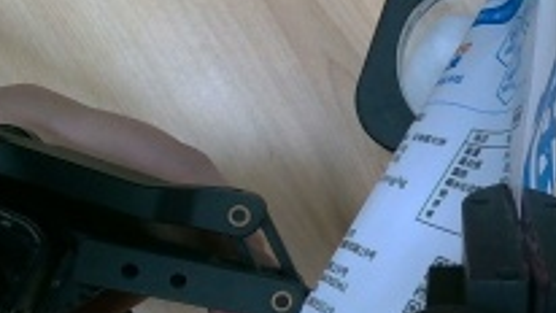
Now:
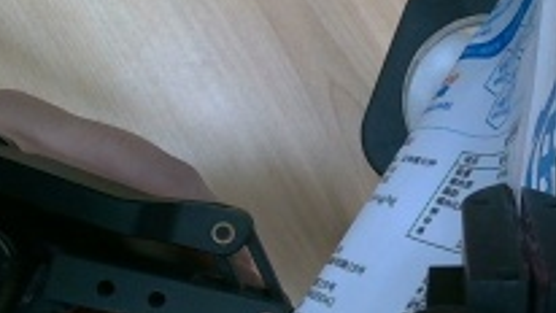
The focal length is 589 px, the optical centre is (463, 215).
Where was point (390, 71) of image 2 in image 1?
[382, 38]
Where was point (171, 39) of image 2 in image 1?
[169, 24]
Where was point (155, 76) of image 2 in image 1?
[154, 62]
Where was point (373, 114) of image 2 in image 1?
[366, 84]
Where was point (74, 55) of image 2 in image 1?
[73, 44]
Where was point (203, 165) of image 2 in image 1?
[208, 151]
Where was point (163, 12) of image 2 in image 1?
out of view
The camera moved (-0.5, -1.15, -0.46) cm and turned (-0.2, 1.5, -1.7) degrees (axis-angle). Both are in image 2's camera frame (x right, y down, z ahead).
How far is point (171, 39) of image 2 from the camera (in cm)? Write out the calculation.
Match in image 1: (169, 24)
Lens distortion: small
Corrected for the turn = (169, 24) rotated by (0.2, -1.5, 1.7) degrees = (155, 10)
Shift in y = 10 - 39 = -29 px
Pixels from centre = 10 - 215 = -205 px
Depth = (focal length × move down - pixels from centre × move ahead) / shift = (589 × (-1.15) - (-205) × (-0.46)) / (-29) = (-677.35 - 94.3) / (-29) = -771.65 / (-29) = 26.6 cm
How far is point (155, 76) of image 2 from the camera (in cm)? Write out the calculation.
Match in image 1: (154, 62)
Lens distortion: small
Corrected for the turn = (154, 62) rotated by (0.2, -1.5, 1.7) degrees = (139, 48)
Shift in y = 48 - 76 = -28 px
Pixels from centre = 48 - 215 = -167 px
Depth = (focal length × move down - pixels from centre × move ahead) / shift = (589 × (-1.15) - (-167) × (-0.46)) / (-28) = (-677.35 - 76.82) / (-28) = -754.17 / (-28) = 26.9 cm
